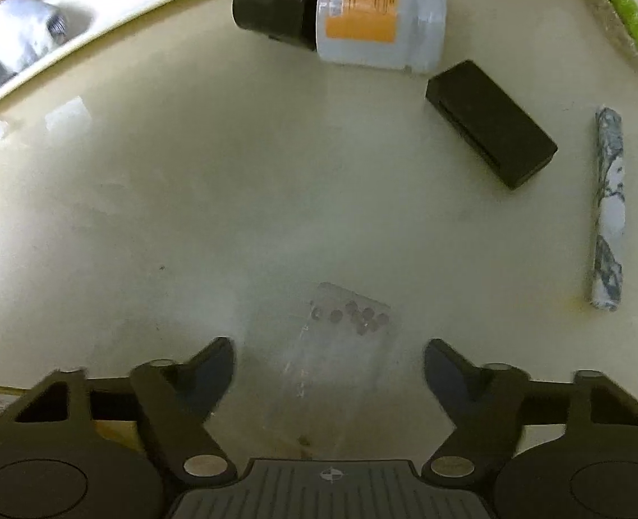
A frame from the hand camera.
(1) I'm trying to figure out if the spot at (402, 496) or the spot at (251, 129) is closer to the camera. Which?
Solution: the spot at (402, 496)
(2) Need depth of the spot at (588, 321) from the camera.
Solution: 16.6 cm
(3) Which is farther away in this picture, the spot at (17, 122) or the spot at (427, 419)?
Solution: the spot at (17, 122)
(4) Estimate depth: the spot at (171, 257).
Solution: 19.0 cm
